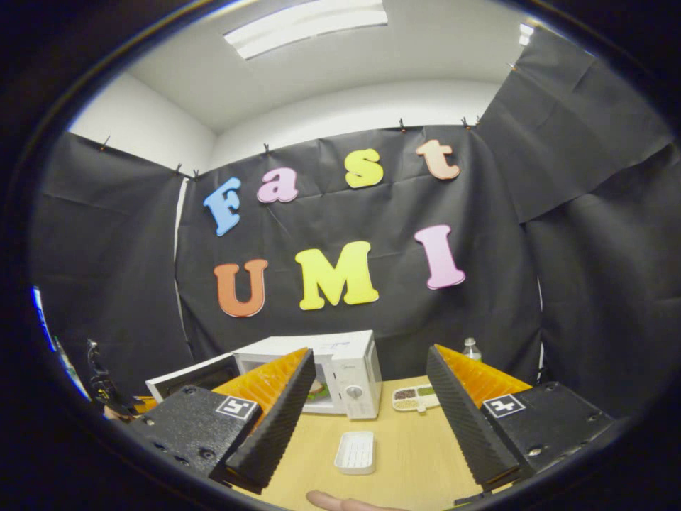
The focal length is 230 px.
1. What is the distance between the camera and point (549, 279)? No need to be exact.
roughly 63 cm
2. How far off is point (330, 344) from point (361, 300)? No need to be exact.
roughly 35 cm
3. Identify the one closer to the camera: point (416, 126) or the small divided dish at (413, 397).
the small divided dish at (413, 397)
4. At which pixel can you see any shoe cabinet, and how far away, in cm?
can't see any shoe cabinet
5. Give me the range from the camera to the white microwave at (352, 365). No need to be exact.
roughly 50 cm
